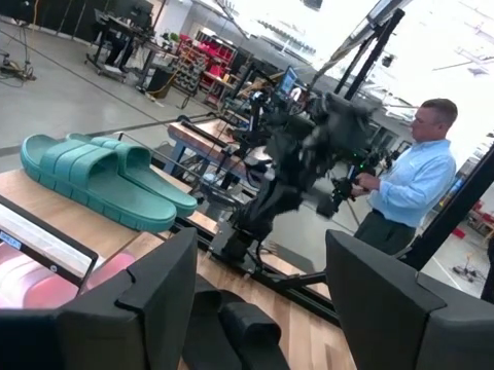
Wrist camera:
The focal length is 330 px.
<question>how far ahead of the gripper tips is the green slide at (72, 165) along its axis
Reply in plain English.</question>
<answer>Looks like 353 mm.</answer>
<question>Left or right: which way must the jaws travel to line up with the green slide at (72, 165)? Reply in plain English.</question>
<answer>Easy: left.</answer>
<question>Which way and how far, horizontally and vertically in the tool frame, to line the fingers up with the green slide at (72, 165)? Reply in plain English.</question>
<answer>It's 243 mm left and 76 mm down in the gripper's frame.</answer>
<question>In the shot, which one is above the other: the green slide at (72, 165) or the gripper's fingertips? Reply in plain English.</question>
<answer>The green slide at (72, 165) appears above the gripper's fingertips in the shot.</answer>
